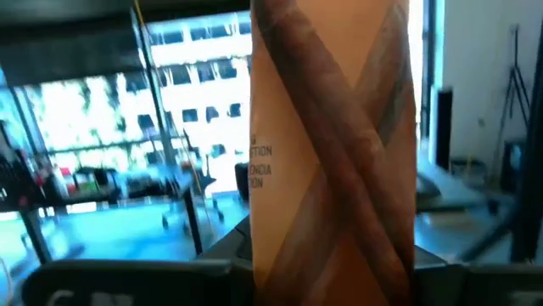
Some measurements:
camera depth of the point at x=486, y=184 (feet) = 10
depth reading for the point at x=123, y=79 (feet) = 10
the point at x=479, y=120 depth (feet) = 10
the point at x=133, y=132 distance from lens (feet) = 11
